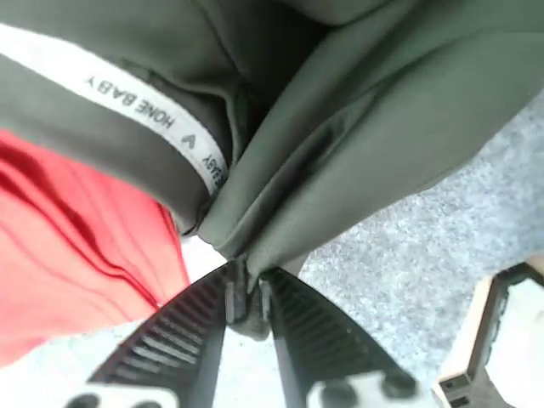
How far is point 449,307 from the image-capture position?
17.6 centimetres

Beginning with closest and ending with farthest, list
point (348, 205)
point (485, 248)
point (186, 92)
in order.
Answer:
point (186, 92) < point (348, 205) < point (485, 248)

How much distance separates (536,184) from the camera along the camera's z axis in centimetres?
15.6

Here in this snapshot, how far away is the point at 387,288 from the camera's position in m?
0.17

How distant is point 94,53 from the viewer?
82 mm

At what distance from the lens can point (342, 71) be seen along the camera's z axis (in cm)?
11.7

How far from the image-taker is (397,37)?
0.373ft

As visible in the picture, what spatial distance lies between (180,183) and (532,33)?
0.11 m

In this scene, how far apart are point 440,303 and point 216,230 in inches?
4.42

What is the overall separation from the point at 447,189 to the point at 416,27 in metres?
0.07

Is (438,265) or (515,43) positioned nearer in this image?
(515,43)

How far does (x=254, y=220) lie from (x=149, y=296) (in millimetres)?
62

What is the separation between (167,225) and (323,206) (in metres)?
0.05

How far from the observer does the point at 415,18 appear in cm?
11.2

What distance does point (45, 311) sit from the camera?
14.0 cm

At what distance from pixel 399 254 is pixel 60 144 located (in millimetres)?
136

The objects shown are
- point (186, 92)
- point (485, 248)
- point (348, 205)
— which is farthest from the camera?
point (485, 248)

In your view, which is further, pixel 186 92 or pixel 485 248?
pixel 485 248

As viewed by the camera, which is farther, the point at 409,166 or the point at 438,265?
the point at 438,265

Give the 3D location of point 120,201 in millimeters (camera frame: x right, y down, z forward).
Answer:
(-42, -1, 108)

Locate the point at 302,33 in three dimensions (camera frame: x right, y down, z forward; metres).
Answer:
(0.010, -0.054, 0.122)

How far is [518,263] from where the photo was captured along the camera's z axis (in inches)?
6.59

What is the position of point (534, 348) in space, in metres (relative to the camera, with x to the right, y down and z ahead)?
(0.124, 0.067, 0.180)
